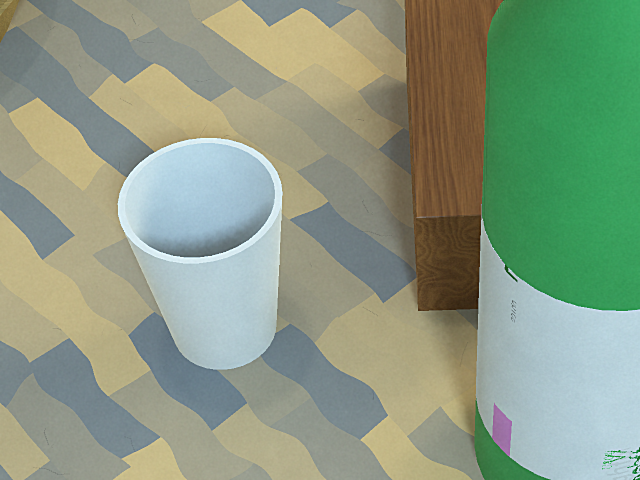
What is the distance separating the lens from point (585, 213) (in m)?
0.45

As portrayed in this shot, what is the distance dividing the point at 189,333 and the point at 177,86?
187mm

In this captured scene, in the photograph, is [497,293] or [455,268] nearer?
[497,293]

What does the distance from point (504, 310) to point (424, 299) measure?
0.514 ft

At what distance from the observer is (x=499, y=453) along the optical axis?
23.40 inches

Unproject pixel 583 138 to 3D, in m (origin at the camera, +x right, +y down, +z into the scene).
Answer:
(0.077, -0.029, 0.431)

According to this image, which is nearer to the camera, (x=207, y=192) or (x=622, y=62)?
(x=622, y=62)

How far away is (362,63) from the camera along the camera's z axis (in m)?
0.79

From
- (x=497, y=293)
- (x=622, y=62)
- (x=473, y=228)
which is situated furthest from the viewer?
(x=473, y=228)

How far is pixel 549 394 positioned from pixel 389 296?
16.6 centimetres

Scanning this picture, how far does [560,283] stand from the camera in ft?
1.59

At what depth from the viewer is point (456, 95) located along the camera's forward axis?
0.68 m

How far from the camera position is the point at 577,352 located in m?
0.51

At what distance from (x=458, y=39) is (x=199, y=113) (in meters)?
0.15

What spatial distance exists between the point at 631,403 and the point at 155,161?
0.23 metres

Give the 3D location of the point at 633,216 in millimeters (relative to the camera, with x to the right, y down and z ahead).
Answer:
(95, -7, 450)

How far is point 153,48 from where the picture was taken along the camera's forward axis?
31.81 inches

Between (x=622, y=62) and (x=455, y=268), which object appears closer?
(x=622, y=62)

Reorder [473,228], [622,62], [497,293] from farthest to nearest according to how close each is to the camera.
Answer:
[473,228]
[497,293]
[622,62]

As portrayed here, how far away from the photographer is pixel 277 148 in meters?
0.76

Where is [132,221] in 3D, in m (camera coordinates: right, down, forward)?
(-0.079, -0.008, 0.625)

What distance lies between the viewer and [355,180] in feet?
2.42

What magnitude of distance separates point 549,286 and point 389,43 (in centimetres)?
33.4
